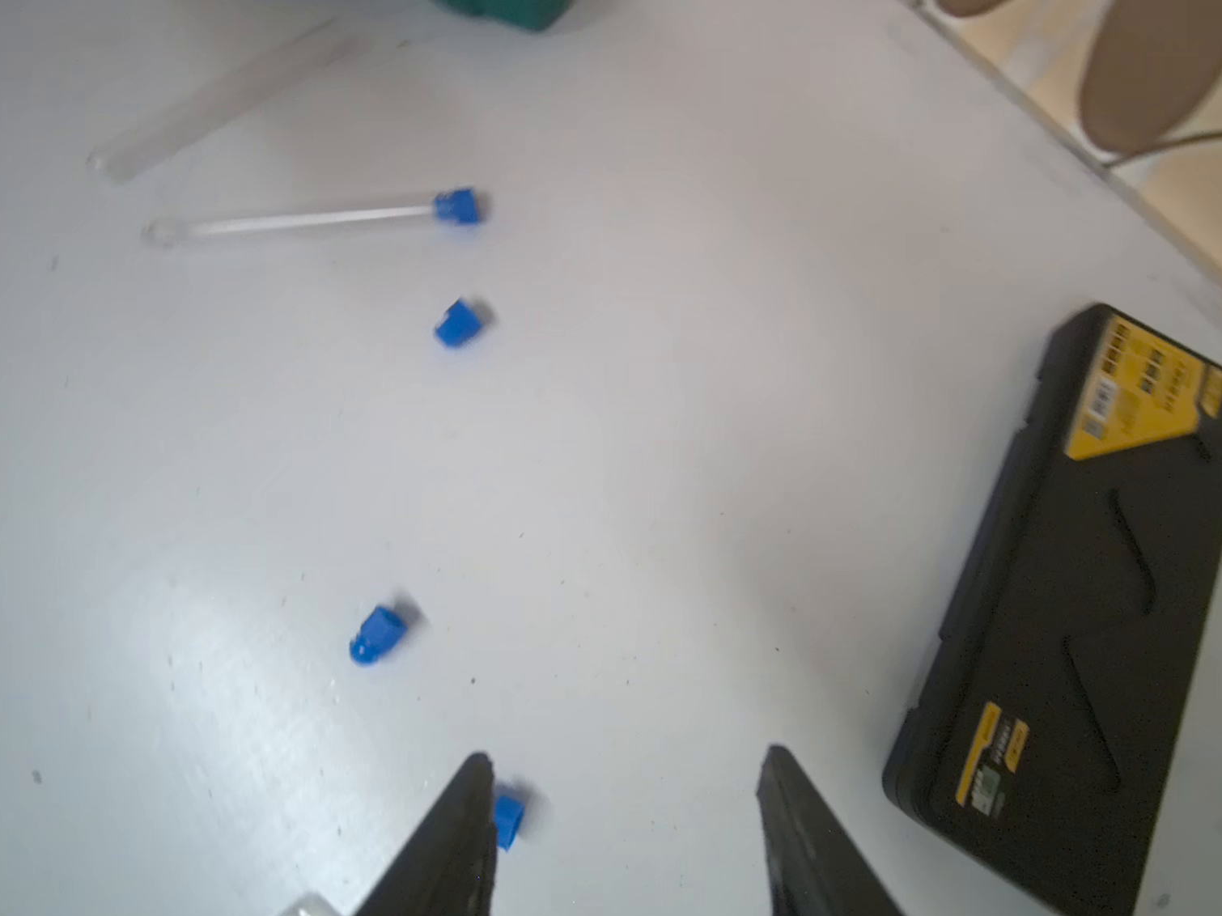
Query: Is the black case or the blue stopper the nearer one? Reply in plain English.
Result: For the black case versus the blue stopper, closer to the camera is the black case.
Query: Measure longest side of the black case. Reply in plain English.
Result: The actual length of the black case is close to 256 mm.
